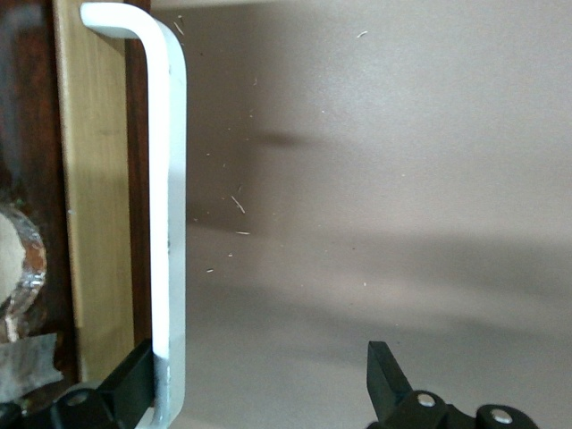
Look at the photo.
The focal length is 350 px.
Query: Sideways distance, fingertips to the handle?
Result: It's 5.2 centimeters left.
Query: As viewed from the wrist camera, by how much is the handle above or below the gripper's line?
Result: Jog 13.6 centimeters up.
